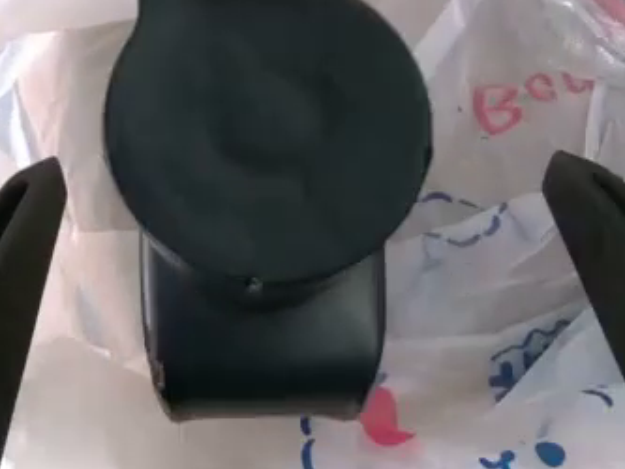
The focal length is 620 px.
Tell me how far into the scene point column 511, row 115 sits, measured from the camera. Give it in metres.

0.203

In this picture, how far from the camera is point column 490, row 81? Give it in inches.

8.1

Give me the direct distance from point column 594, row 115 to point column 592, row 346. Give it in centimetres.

8.1

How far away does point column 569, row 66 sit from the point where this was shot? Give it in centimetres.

20.5

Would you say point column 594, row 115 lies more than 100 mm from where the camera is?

yes

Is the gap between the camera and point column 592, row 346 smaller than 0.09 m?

no

